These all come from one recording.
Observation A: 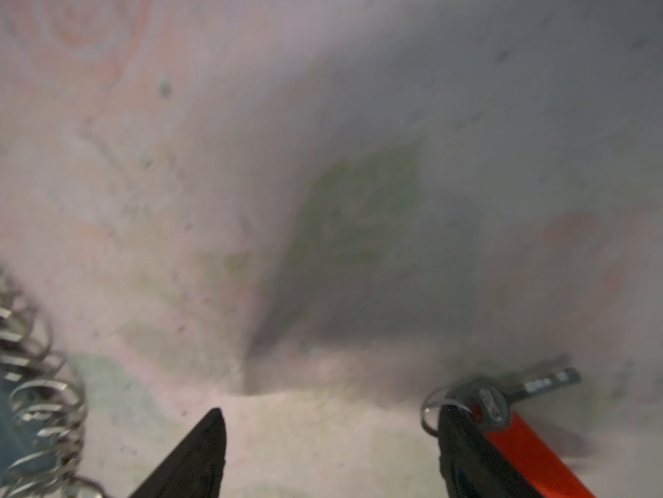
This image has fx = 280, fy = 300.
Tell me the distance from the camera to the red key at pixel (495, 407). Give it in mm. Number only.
88
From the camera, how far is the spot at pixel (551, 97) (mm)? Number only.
71
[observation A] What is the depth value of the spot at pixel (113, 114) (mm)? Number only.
86
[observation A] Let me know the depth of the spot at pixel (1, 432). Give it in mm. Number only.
115
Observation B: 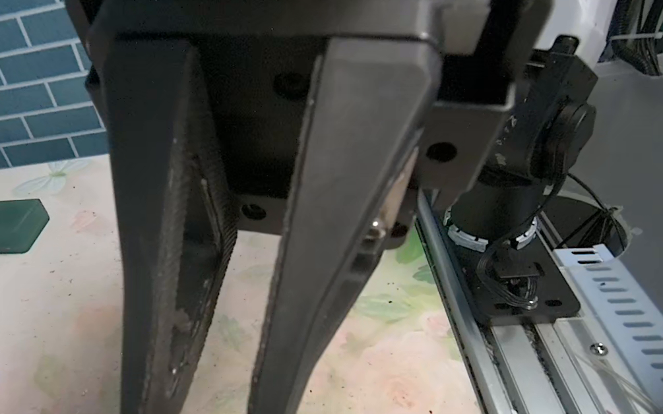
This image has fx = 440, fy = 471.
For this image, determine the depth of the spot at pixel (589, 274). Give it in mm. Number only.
416
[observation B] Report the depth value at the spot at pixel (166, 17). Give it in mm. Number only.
90
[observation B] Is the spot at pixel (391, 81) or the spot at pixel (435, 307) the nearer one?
spot at pixel (391, 81)
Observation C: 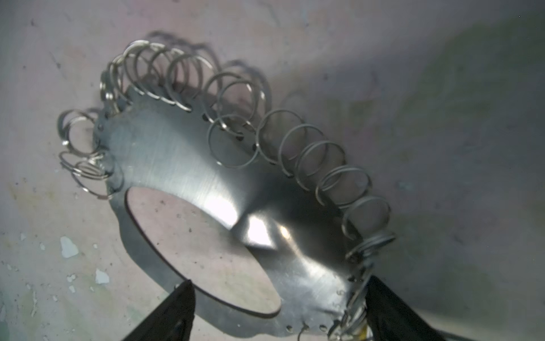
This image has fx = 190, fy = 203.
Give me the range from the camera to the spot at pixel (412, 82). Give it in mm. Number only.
75
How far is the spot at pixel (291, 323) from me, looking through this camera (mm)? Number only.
109
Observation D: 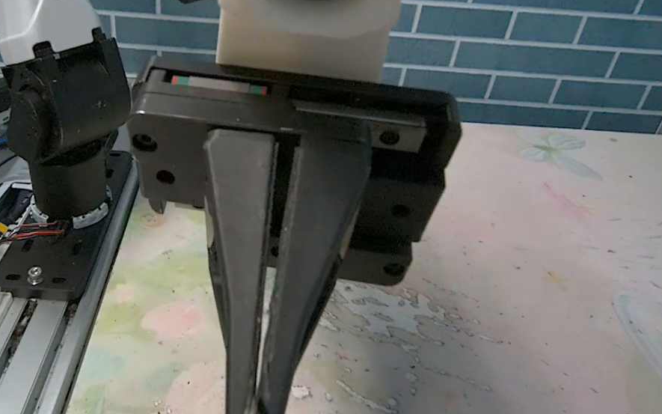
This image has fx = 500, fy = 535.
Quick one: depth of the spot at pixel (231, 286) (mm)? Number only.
116
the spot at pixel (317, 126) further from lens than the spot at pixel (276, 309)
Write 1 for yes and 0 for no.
1
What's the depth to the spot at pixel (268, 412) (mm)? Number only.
109
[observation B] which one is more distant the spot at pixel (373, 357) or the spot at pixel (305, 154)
spot at pixel (373, 357)
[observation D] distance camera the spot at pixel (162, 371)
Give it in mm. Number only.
329
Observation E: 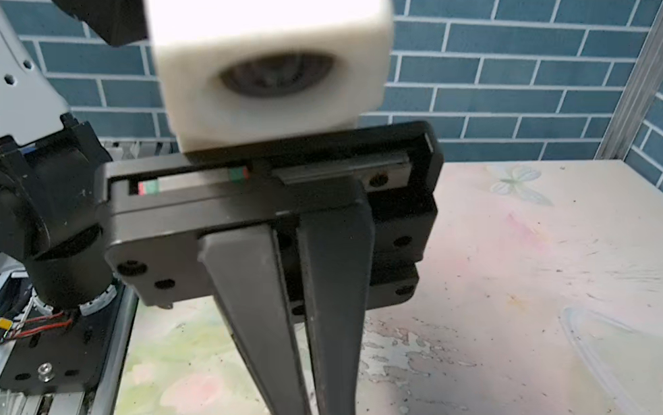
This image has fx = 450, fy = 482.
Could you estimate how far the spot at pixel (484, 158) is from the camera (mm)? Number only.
791
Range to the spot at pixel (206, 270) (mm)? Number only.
114
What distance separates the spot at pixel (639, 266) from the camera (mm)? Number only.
528
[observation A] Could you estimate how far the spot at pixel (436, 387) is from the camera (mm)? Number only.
93
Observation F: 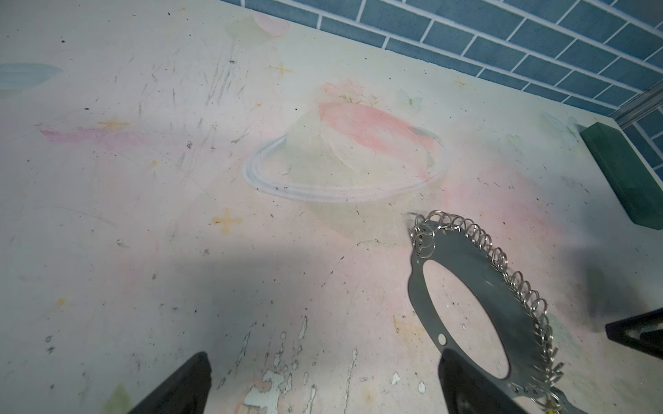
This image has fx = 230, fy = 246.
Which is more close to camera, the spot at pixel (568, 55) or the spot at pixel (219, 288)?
spot at pixel (219, 288)
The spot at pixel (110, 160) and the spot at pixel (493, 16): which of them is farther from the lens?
spot at pixel (493, 16)
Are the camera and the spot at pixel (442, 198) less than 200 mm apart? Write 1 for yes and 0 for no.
0
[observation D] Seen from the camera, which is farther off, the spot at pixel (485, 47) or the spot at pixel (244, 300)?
spot at pixel (485, 47)
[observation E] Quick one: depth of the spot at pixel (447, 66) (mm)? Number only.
699
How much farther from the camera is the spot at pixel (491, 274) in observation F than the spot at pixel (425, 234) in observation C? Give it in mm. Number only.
166
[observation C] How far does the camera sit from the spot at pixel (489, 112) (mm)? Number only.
71
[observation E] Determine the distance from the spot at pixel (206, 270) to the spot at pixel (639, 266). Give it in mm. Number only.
574
